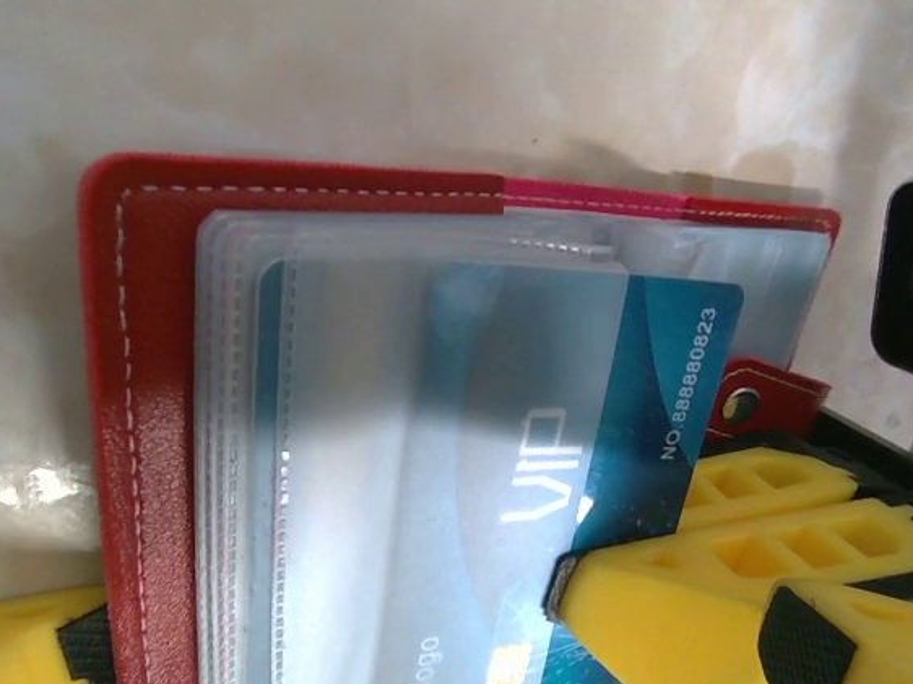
Is the gripper lined up with the red cover at (147, 203) to within 0.05 metres?
[A] Yes
[B] No
Answer: B
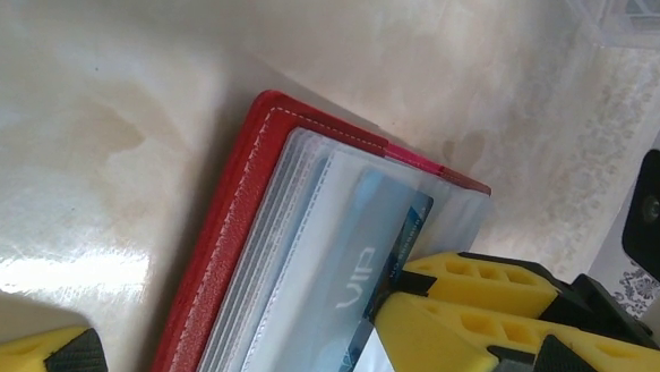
Is the gripper lined up with the blue credit card at (368, 250) to within 0.033 metres?
[A] No
[B] Yes
Answer: B
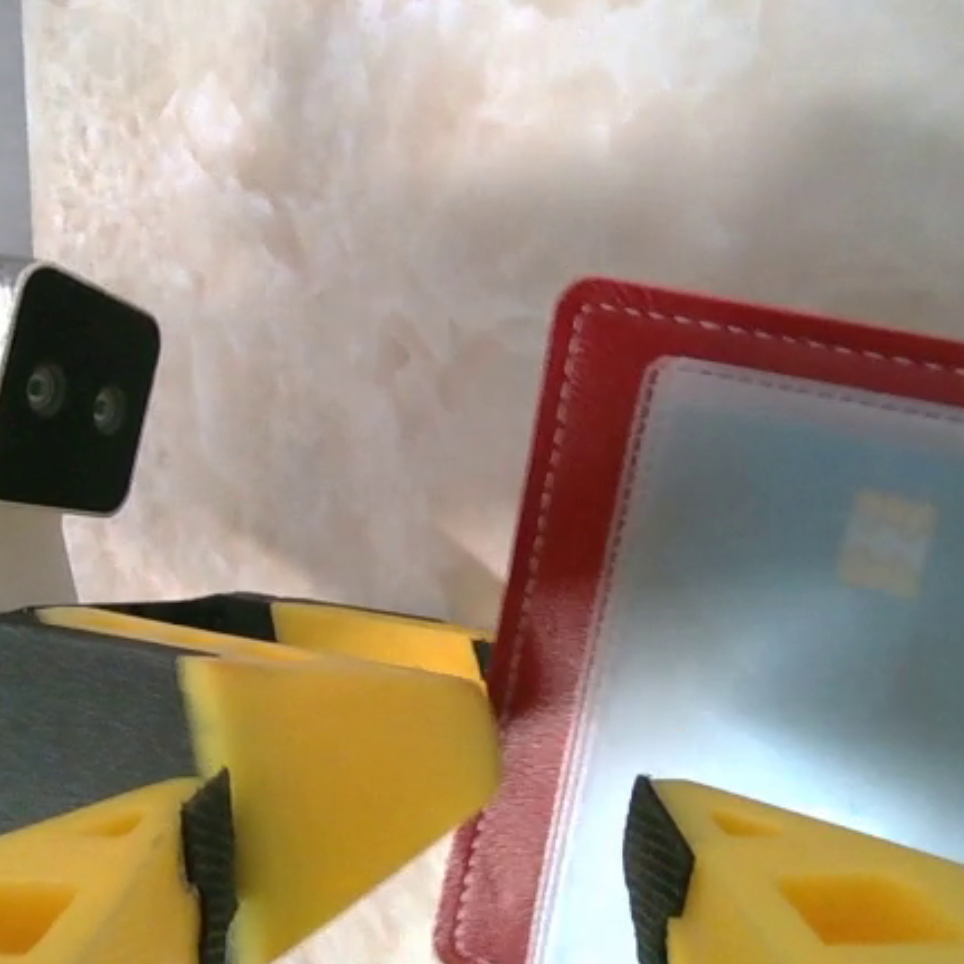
Is the gripper lined up with the wallet at (824, 570) to within 0.03 metres?
[A] Yes
[B] No
Answer: B
